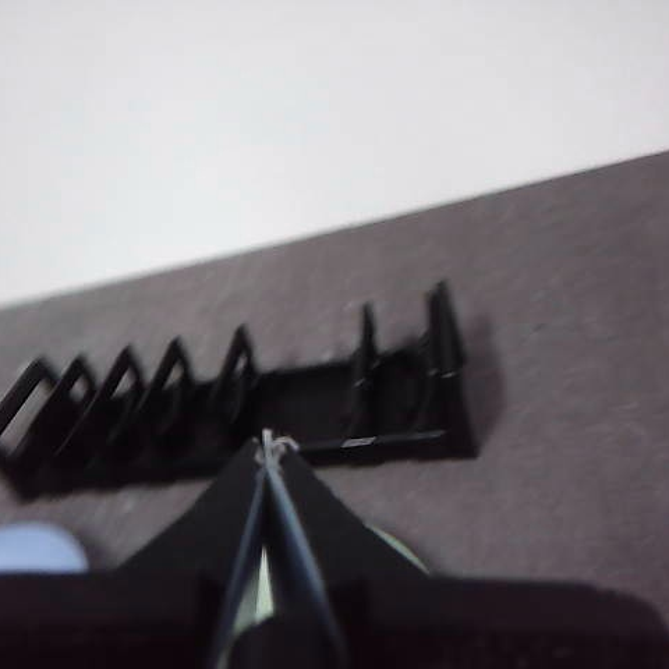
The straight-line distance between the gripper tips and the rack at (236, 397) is 41.4 centimeters.
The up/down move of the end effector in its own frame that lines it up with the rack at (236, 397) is 17.8 centimeters down.
